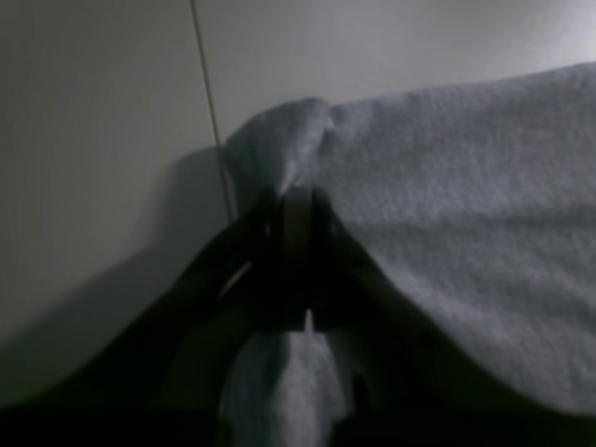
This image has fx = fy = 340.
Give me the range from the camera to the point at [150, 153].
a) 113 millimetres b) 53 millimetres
a
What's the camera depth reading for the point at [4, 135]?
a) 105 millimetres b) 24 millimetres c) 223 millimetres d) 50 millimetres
a
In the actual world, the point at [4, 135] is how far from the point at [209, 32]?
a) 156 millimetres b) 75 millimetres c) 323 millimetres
b
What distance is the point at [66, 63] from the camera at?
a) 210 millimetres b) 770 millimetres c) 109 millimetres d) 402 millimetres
c
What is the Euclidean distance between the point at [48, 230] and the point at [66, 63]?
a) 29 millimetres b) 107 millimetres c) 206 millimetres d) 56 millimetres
d
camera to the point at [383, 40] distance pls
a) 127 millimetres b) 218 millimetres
a
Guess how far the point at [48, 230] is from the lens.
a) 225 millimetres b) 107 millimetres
b
